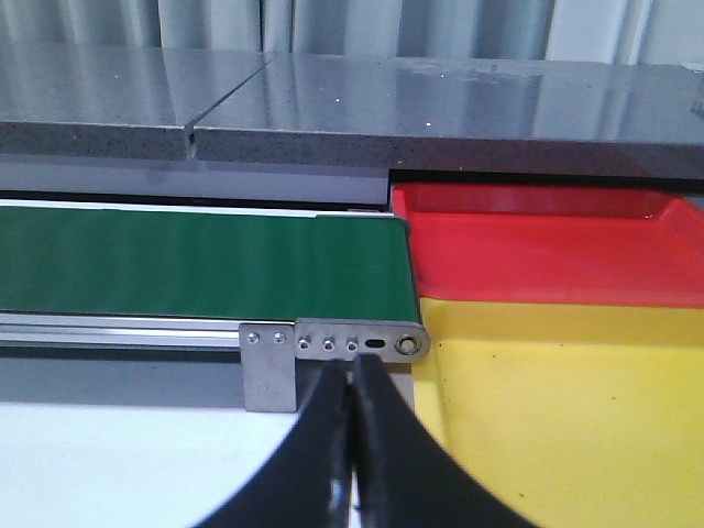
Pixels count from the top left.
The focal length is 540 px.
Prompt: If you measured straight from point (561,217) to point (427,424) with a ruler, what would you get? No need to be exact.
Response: About 396 mm, straight-line.

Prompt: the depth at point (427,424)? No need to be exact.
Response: Around 310 mm.

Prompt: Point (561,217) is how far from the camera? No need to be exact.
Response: Roughly 624 mm.

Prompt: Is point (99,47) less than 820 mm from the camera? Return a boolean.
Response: false

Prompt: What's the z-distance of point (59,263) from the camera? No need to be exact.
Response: It's roughly 375 mm from the lens.

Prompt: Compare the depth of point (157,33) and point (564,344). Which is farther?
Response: The farther one is point (157,33).

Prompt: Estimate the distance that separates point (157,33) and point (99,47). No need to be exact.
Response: Around 140 mm.

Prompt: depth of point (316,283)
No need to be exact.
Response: It's roughly 362 mm from the lens.

